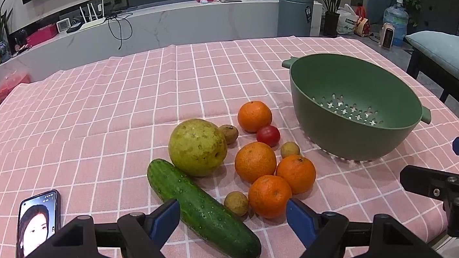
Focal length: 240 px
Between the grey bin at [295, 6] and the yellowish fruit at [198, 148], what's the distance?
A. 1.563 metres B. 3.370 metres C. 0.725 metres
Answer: A
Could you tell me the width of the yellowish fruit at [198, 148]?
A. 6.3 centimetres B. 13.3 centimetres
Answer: A
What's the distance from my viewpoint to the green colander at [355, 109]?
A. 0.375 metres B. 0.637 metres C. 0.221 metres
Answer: A
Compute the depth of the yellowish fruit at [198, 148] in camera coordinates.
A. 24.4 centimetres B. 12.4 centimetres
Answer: A
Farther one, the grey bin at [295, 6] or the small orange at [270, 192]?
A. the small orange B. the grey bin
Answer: B
